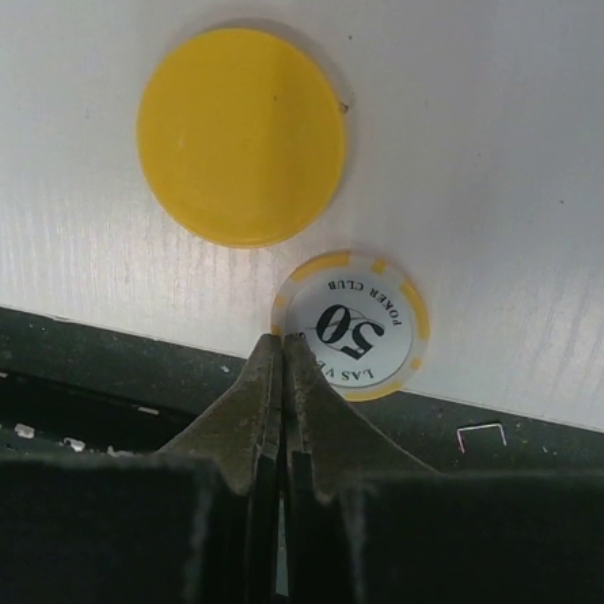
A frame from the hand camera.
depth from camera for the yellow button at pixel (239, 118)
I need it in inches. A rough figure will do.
I'd say 5 inches.
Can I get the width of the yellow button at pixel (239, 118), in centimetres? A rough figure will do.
Maybe 5 centimetres.
